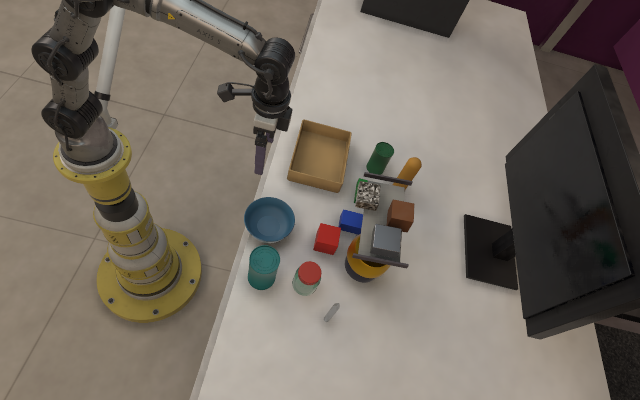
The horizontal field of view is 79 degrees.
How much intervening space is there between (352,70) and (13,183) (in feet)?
5.40

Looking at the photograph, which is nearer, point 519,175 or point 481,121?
point 519,175

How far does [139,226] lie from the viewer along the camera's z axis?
1.22 meters

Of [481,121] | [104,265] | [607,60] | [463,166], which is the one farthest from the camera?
[607,60]

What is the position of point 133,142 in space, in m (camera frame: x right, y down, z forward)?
(-0.990, -0.305, 2.043)

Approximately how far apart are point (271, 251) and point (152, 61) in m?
1.96

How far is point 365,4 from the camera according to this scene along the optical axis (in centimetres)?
171.9

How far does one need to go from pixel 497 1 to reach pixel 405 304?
3.02 meters

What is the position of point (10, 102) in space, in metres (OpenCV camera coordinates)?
(-1.628, -0.513, 2.025)

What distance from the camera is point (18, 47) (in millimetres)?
2227

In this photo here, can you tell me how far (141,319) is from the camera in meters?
1.56

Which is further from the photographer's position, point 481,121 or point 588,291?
point 481,121

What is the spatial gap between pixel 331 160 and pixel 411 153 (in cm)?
30.1

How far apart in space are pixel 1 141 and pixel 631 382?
9.301ft

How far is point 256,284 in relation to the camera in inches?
38.31

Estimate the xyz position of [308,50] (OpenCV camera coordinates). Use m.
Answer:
(-0.046, -0.599, 1.543)

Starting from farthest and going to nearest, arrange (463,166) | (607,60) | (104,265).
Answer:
(607,60)
(104,265)
(463,166)

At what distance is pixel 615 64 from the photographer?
3360mm

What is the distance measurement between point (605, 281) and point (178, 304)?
146.9 centimetres

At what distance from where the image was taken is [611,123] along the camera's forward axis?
2.765 ft

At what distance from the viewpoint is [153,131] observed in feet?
6.90

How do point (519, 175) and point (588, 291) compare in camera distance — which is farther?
point (519, 175)

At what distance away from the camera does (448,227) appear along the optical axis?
122.2 centimetres
